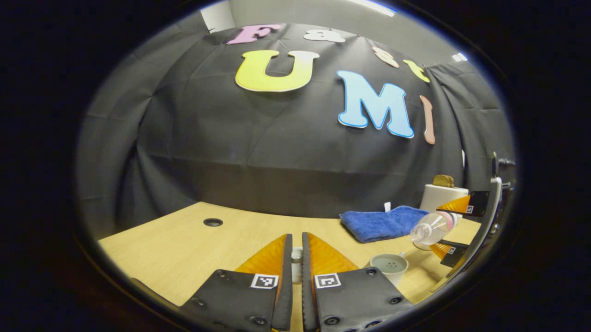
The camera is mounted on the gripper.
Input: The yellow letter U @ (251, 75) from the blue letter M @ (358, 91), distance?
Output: about 44.6 centimeters
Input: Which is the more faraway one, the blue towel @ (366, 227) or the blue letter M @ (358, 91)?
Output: the blue letter M
